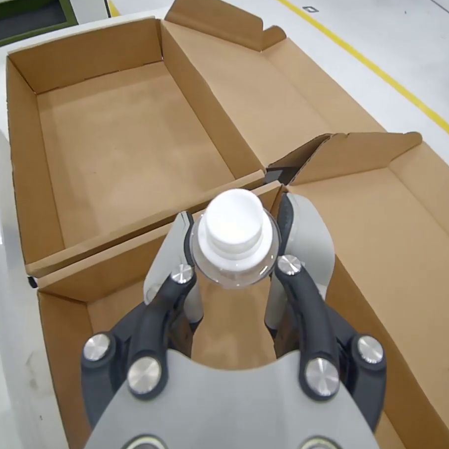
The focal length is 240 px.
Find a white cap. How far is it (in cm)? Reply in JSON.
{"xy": [222, 230], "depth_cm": 9.0}
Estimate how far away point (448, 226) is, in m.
0.292
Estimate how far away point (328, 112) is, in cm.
38.8
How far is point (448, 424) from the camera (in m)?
0.143
